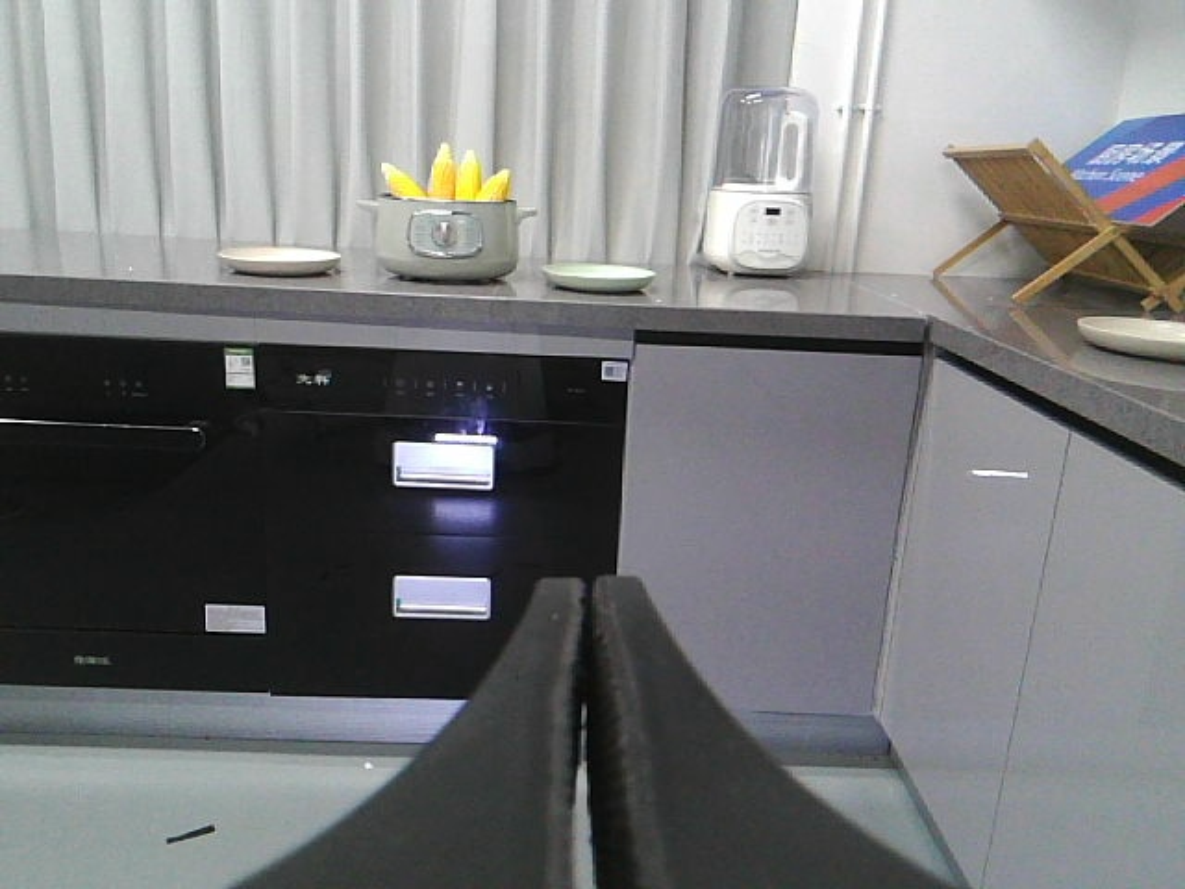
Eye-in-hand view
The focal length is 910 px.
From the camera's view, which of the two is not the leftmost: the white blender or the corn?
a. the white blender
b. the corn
a.
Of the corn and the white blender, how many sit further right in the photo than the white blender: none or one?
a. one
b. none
b.
